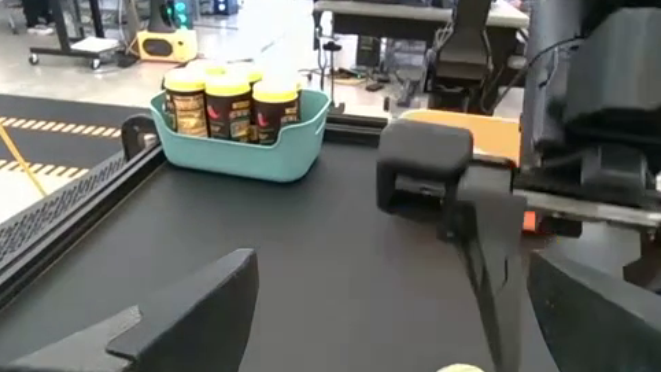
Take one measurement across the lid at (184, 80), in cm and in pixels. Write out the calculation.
True span ≈ 4.5 cm
Edge pixels: (165, 80), (205, 80)
Apparent span = 205 − 165 = 40 px
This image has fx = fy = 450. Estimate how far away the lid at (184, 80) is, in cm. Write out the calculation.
Distance = focal length × true span / apparent span = 450 × 4.5 / 40 = 50.6 cm
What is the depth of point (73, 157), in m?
2.340
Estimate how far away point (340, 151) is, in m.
0.633
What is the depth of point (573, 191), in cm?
19.4
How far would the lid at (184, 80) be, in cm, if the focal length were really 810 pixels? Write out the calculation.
Distance = focal length × true span / apparent span = 810 × 4.5 / 40 = 91.1 cm
